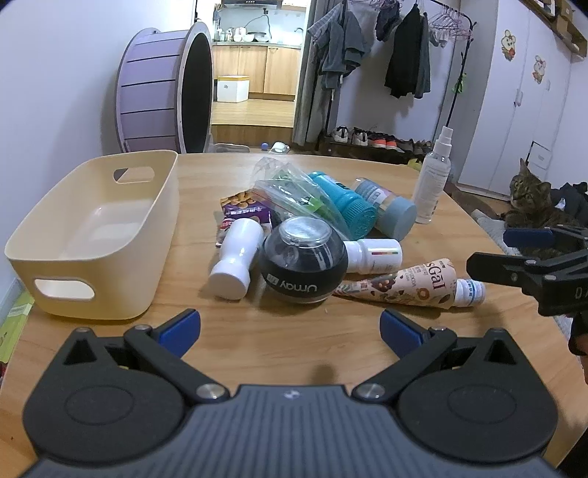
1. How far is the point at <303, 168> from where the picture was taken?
17.6 in
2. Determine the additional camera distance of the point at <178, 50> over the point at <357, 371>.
23.9 in
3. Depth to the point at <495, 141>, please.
62.0 in
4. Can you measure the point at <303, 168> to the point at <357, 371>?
13.8 in
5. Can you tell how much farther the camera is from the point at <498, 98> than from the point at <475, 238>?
40.1 in
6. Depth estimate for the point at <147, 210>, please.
11.8 in
